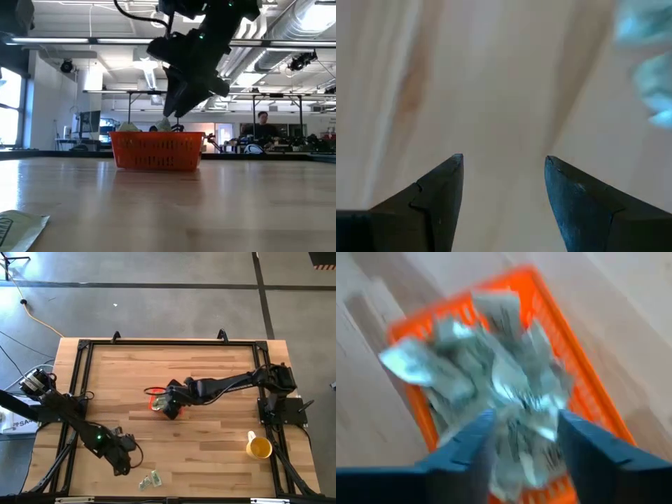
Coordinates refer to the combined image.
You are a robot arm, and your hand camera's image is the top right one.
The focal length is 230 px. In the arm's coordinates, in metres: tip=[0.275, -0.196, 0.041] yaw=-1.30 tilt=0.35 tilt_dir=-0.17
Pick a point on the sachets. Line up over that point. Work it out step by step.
Sachets: pixel (657, 70)
Where the gripper would land: (492, 153)
Offset right in the picture ≈ 0.118 m
Offset up in the picture ≈ 0.059 m
Picture right, in the arm's axes = (cos(yaw), sin(yaw)) = (cos(-1.30), sin(-1.30)) = (0.267, -0.964)
Picture up, in the arm's axes = (-sin(yaw), cos(yaw)) = (0.964, 0.267)
Move = offset right * picture right + offset up * picture up = 0.118 * (0.267, -0.964) + 0.059 * (0.964, 0.267) = (0.088, -0.098) m
Target = tip + move = (0.275, -0.196) + (0.088, -0.098) = (0.363, -0.294) m
Distance to move = sqrt(0.088^2 + (-0.098)^2) = 0.132 m
Lined up before the move (within 0.02 m)? 0.132 >= 0.02, so no
